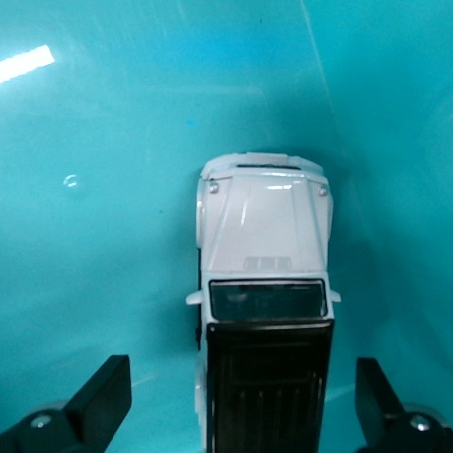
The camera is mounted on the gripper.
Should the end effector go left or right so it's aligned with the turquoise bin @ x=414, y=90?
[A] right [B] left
[A] right
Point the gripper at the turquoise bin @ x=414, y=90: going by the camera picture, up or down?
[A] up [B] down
[A] up
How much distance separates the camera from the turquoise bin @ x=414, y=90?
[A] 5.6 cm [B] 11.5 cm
[B] 11.5 cm
